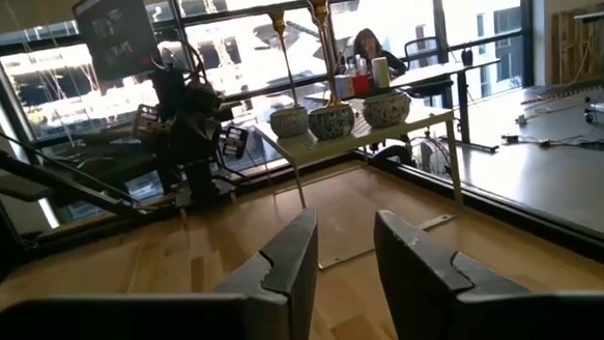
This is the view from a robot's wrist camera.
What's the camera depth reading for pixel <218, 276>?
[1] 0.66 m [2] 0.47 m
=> [2]
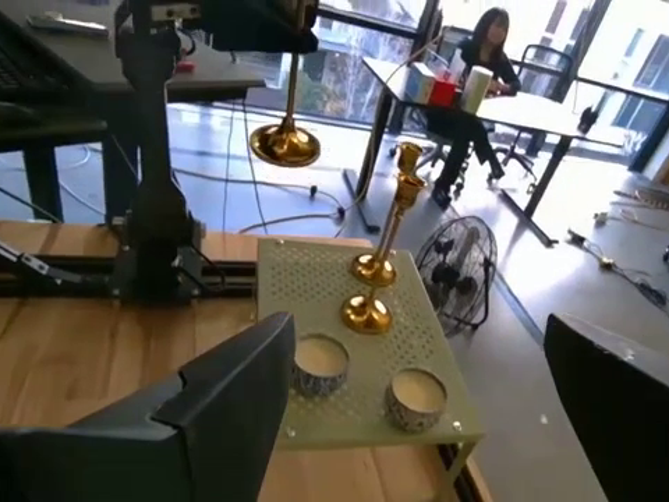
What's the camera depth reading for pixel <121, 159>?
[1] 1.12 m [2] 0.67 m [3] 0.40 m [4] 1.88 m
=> [1]
